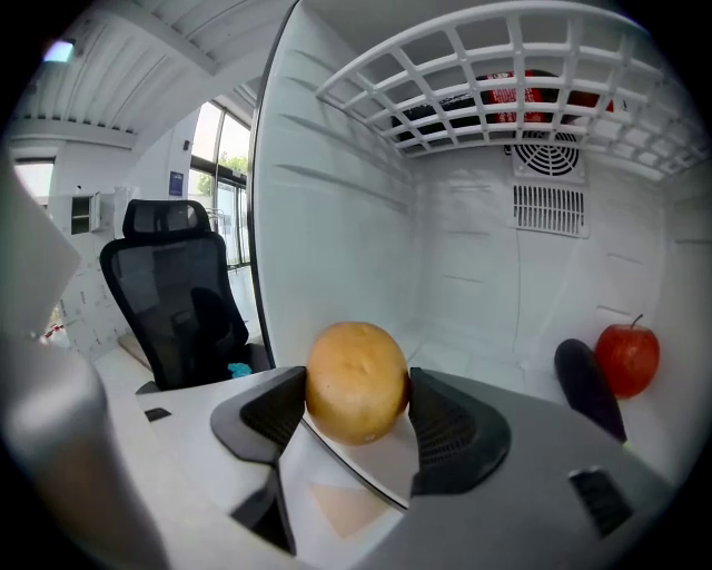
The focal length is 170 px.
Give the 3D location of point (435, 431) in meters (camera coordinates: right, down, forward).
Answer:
(0.043, 0.081, 0.070)

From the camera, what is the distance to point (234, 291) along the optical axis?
2998 millimetres

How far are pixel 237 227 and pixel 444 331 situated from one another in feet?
16.561

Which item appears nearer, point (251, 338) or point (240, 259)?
point (251, 338)

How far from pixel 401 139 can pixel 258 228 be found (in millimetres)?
195

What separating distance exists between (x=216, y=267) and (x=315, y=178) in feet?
2.563

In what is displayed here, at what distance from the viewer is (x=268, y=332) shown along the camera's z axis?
113 millimetres

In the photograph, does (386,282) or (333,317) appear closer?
(333,317)

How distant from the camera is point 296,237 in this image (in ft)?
0.363

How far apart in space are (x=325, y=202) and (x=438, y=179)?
0.167 metres

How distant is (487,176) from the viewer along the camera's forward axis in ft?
0.488

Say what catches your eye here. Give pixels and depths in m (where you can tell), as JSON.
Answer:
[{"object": "red apple", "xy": [625, 359]}, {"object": "red bottle", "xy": [523, 95]}, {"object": "black office chair", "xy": [177, 300]}, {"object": "dark long vegetable", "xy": [587, 387]}, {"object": "fridge", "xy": [333, 222], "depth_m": 0.129}, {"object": "white wire shelf", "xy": [478, 90]}]

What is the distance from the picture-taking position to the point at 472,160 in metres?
0.156

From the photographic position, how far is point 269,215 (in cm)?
9.6

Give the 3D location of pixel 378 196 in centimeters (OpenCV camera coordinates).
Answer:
(2.3, -9.2, 16.2)

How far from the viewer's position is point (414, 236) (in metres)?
0.219

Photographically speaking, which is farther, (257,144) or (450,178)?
(450,178)

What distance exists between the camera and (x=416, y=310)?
23.7 cm
